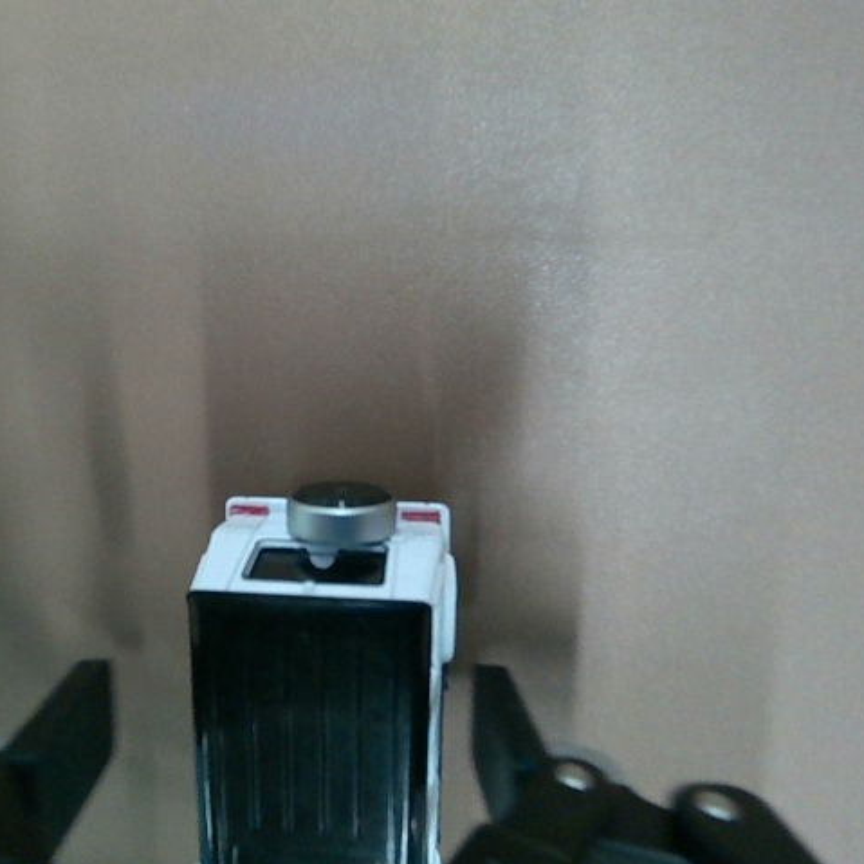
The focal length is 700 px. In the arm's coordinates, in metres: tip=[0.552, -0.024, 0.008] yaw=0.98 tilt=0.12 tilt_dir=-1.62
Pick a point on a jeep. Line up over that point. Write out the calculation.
Jeep: at (318, 695)
Where the gripper would land: (299, 689)
Offset right in the picture: about 0.010 m
Offset up in the picture: about 0.021 m
Picture right, in the arm's axes = (cos(yaw), sin(yaw)) = (cos(0.98), sin(0.98)) = (0.557, 0.830)
Picture up, in the arm's axes = (-sin(yaw), cos(yaw)) = (-0.830, 0.557)
Move = offset right * picture right + offset up * picture up = 0.010 * (0.557, 0.830) + 0.021 * (-0.830, 0.557) = (-0.012, 0.020) m
New position = tip + move = (0.552, -0.024) + (-0.012, 0.020) = (0.540, -0.004) m
Distance to move = sqrt((-0.012)^2 + 0.020^2) = 0.023 m
Lined up before the move (within 0.02 m)? 0.023 >= 0.02, so no
